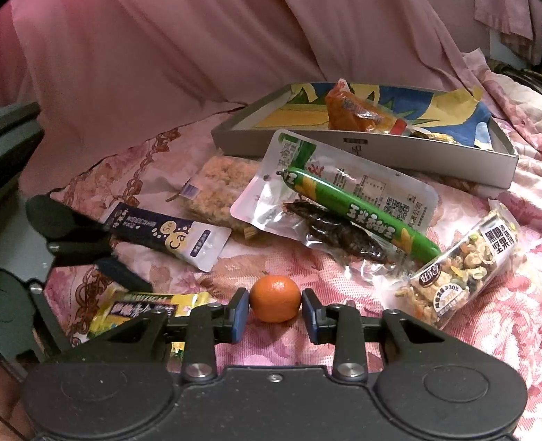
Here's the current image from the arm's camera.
- Depth order question: does the point at (104,272) come after the point at (248,117) going away from the camera? (Y/N)
- N.
- So how far away from us is the point at (269,302) in this picture? Round it.
- About 14 centimetres.
- What's the camera's distance to the point at (392,94)? Round it.
- About 38 centimetres.
- What's the spatial distance between the point at (366,163) and the point at (71,315)? Round it.
- About 31 centimetres.
